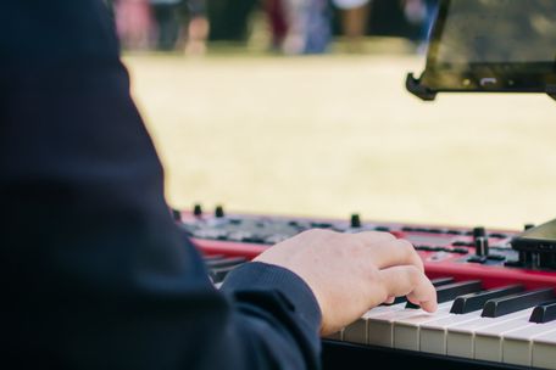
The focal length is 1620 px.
- estimated depth of the black piano key seen at (x=454, y=291): 1.23 m.
